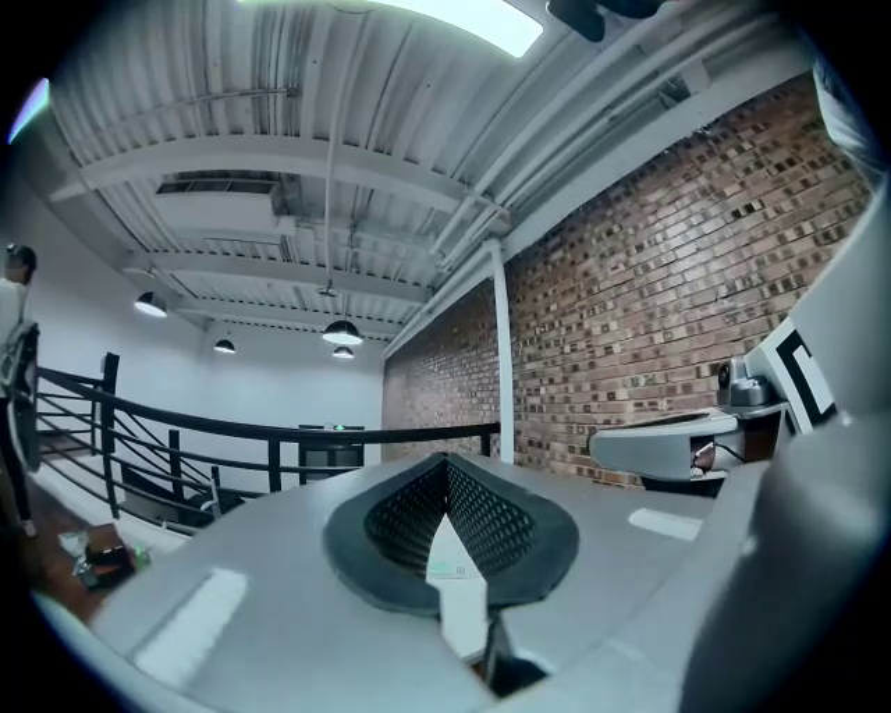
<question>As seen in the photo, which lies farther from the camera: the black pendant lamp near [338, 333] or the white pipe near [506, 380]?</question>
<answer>the black pendant lamp</answer>
